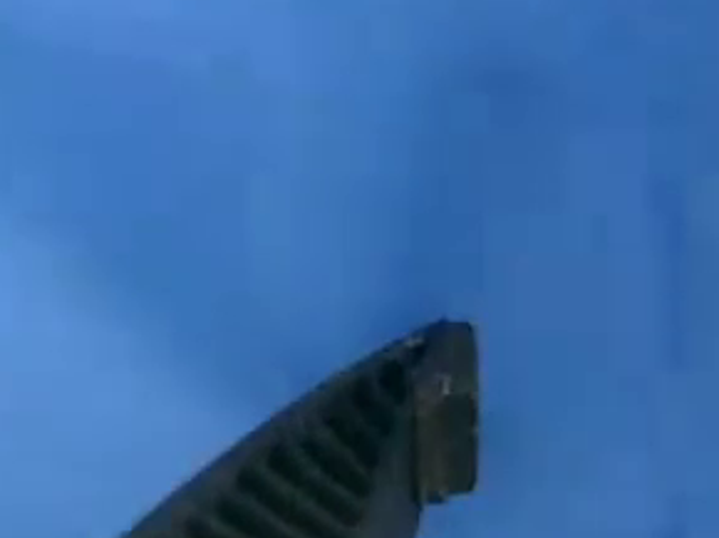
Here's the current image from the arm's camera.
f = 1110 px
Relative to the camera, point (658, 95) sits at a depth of 13.7cm.
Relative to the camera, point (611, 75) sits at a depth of 13.4cm.
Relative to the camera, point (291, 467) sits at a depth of 10.4cm.
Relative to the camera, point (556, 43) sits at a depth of 13.1cm.
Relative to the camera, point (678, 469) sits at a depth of 14.9cm.
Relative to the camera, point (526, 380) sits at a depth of 14.6cm.
